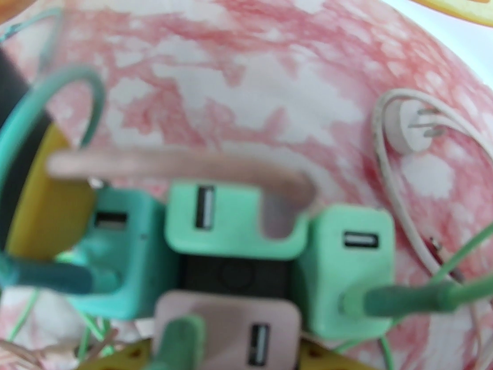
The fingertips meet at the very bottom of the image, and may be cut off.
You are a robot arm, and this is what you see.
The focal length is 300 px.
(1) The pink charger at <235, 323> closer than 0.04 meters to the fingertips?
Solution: Yes.
